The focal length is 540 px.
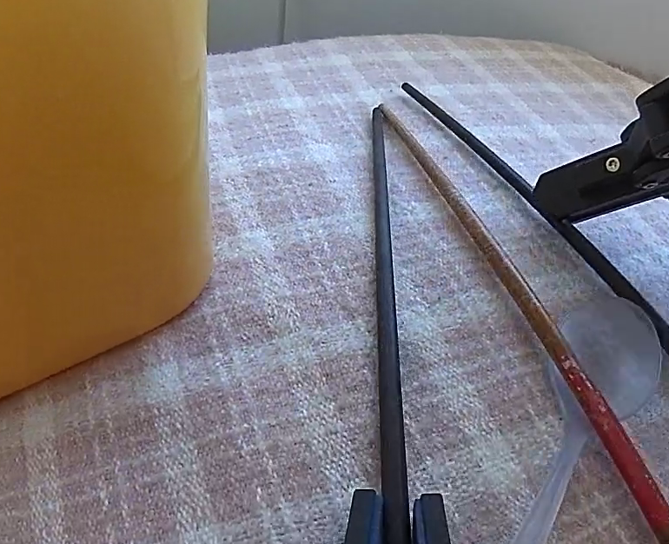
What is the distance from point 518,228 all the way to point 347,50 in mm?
203

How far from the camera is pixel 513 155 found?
26.6 cm

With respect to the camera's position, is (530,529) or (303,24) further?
(303,24)

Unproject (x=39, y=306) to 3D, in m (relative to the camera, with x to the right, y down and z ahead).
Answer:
(-0.088, 0.006, 0.143)

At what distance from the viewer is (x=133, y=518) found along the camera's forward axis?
12.6 centimetres

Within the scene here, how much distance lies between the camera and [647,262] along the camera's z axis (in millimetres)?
215

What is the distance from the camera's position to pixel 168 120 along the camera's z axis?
139 millimetres

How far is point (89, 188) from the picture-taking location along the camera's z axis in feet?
0.43

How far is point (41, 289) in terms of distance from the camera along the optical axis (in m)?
0.14

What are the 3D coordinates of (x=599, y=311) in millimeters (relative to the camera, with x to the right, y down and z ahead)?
(103, 12, 190)

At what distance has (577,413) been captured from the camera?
0.516ft

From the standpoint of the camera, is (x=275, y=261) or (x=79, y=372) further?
(x=275, y=261)

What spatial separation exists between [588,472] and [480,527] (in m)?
0.04

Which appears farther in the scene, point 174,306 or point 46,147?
point 174,306

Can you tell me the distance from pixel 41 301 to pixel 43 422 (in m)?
0.04

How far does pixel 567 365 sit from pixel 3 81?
0.18m

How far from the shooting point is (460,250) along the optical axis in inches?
8.39

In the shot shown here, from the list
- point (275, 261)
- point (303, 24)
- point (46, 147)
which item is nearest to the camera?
point (46, 147)

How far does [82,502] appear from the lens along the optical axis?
0.421 feet

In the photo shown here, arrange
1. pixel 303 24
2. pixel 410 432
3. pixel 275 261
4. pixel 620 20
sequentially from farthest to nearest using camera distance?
pixel 303 24
pixel 620 20
pixel 275 261
pixel 410 432

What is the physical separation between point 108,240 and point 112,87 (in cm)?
4.6

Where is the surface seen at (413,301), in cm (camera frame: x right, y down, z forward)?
(2.8, 1.1, 19.2)

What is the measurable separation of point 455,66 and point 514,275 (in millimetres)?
214
